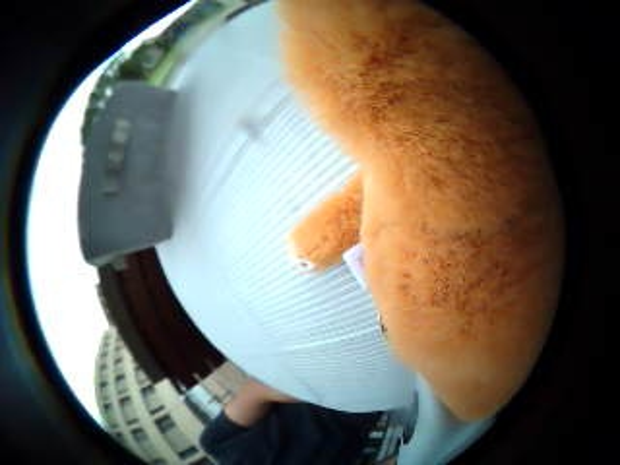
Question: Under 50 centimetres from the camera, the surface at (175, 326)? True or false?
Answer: False

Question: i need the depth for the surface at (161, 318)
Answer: Roughly 73.5 centimetres

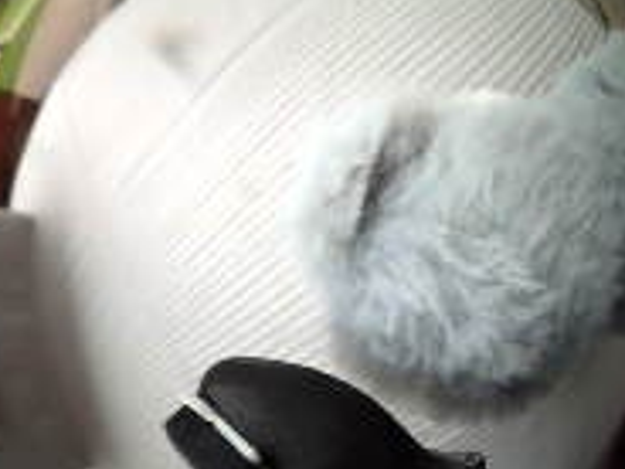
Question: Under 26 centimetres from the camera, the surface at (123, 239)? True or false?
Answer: True

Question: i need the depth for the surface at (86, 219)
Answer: Roughly 15.4 centimetres

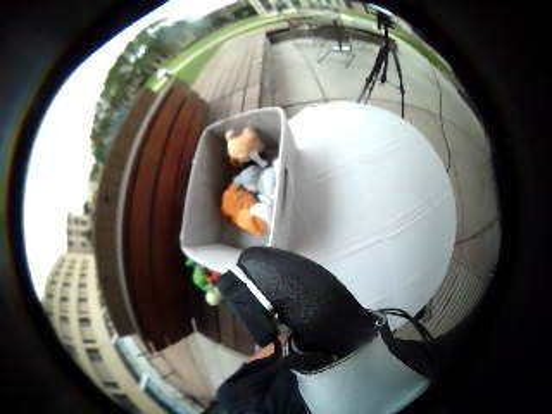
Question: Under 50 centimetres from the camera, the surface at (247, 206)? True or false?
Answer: True

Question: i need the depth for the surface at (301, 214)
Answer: Roughly 34.4 centimetres

